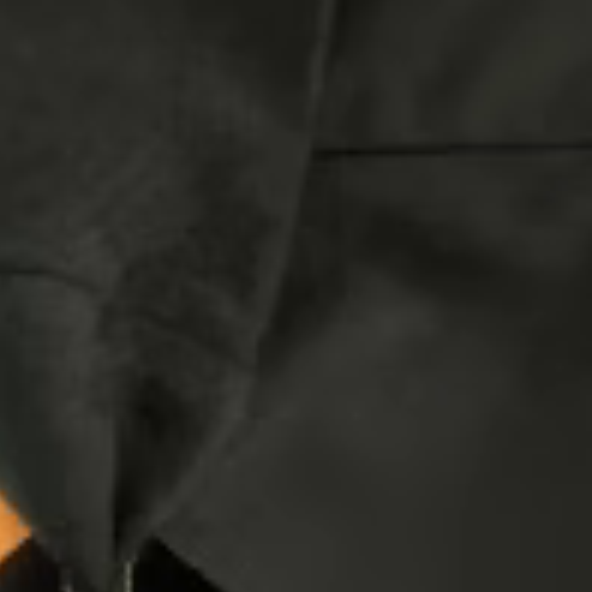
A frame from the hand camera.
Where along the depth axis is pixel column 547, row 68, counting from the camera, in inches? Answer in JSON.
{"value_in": 8.6}

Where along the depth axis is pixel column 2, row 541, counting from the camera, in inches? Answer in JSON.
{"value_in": 8.2}

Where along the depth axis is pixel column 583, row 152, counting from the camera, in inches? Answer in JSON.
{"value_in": 8.9}

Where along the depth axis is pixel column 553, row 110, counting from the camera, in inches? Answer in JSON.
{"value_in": 8.7}

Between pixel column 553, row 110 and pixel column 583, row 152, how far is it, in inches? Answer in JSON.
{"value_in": 0.3}

